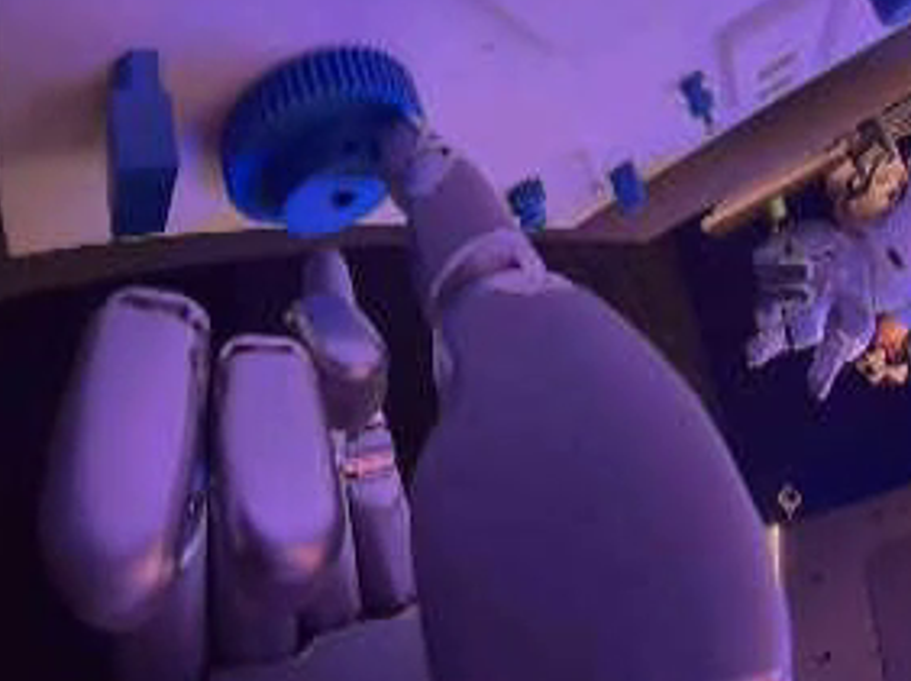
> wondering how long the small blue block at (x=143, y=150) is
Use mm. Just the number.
31
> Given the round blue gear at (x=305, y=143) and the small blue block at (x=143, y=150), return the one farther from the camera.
round blue gear
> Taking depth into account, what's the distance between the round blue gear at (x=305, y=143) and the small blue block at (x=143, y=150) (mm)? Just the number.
43
